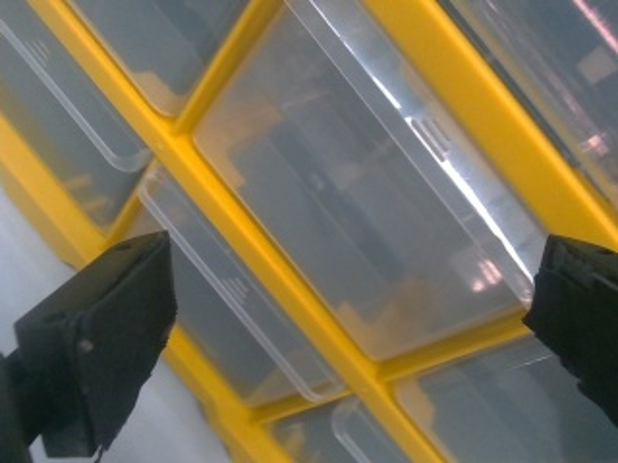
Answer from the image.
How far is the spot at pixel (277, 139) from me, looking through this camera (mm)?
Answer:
approx. 139 mm
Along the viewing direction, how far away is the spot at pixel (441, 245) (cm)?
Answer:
approx. 12.5 cm
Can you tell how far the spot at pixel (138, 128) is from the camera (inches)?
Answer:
approx. 6.3 in
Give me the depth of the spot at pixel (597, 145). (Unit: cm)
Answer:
approx. 9.8 cm
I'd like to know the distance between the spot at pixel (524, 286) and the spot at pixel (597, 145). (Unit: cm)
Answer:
approx. 3.8 cm
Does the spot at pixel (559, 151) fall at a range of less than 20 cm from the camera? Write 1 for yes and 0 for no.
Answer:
1
